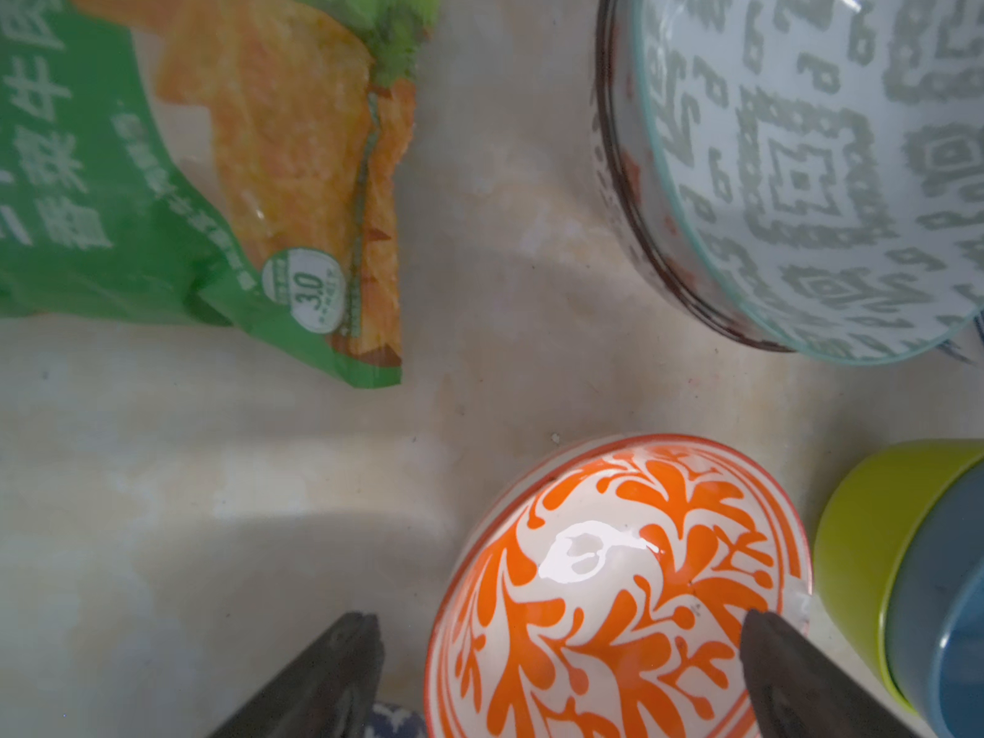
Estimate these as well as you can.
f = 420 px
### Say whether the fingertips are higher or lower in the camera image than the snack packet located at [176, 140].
Lower.

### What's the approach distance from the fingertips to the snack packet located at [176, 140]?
~3.1 cm.

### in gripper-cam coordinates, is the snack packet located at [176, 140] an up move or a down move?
Up.

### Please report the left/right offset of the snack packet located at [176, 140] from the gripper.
Left by 7.3 cm.

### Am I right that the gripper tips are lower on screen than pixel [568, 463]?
Yes.

